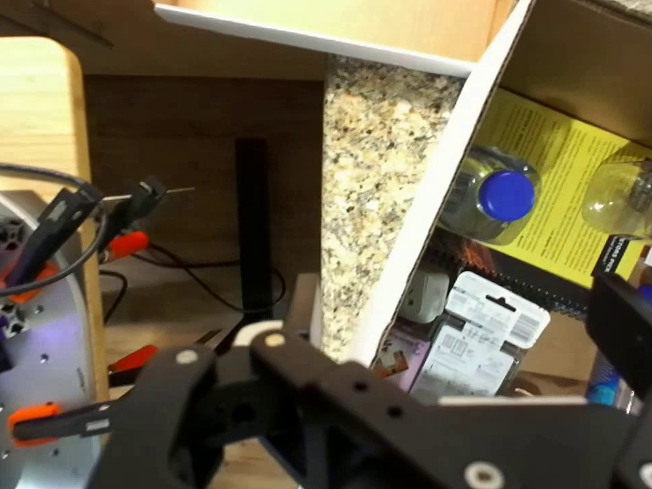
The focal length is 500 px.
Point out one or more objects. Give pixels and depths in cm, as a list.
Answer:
- box [586, 62]: 31.0 cm

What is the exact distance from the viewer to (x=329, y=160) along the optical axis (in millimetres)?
514

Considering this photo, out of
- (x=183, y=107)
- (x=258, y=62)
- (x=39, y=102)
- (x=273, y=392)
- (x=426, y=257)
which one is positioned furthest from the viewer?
(x=183, y=107)

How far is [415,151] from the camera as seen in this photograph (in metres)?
0.503

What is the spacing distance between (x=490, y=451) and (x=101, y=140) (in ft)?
5.024

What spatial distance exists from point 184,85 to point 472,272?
44.59 inches

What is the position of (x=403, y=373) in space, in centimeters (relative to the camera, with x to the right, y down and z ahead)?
(7.4, 12.2, 46.3)

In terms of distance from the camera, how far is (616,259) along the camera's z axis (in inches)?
17.53

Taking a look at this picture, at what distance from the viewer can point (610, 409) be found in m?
0.091

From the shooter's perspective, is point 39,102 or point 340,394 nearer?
point 340,394

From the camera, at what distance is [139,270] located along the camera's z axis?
1.463 metres

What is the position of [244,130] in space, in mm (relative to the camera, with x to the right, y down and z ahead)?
(-218, -310, 1376)

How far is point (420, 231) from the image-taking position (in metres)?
0.291

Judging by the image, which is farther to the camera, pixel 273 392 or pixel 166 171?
pixel 166 171

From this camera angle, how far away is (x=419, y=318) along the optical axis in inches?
18.31

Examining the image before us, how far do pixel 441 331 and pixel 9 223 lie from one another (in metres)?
0.380

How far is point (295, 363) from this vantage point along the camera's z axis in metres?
0.106

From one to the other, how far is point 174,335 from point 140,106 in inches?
25.46
